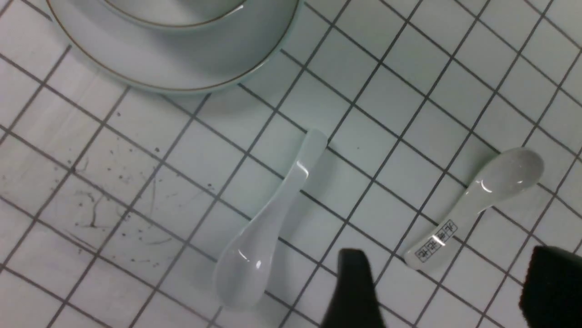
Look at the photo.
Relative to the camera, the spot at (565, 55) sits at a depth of 361 millimeters.
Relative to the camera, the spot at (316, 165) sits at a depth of 323 millimeters.
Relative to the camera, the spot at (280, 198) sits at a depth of 318 millimeters.
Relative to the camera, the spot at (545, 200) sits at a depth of 360 millimeters.
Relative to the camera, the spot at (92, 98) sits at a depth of 294 millimeters.
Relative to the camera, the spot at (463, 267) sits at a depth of 347 millimeters.
